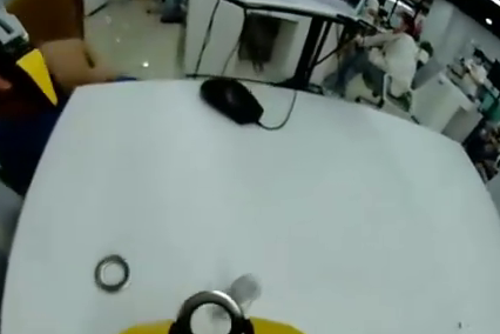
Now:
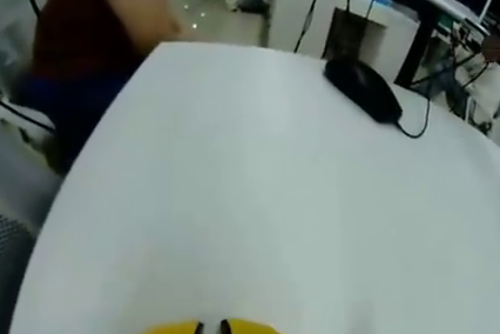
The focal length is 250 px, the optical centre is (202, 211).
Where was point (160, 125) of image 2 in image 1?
[82, 158]
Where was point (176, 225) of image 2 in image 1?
[97, 218]
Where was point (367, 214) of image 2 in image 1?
[220, 192]
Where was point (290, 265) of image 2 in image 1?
[164, 230]
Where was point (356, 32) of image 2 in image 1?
[269, 30]
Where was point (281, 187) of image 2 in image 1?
[158, 186]
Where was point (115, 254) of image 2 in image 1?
[65, 241]
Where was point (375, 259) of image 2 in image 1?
[226, 219]
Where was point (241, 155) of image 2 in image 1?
[133, 170]
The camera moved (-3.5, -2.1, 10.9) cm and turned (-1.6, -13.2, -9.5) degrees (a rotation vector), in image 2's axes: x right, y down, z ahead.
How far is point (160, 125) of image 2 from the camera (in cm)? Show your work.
Same point in image 1: (82, 158)
Lens distortion: too large to triangulate
Depth by eye ≈ 20.2 cm
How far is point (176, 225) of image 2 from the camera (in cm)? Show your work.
Same point in image 1: (97, 218)
Lens distortion: too large to triangulate
Depth by eye ≈ 15.4 cm
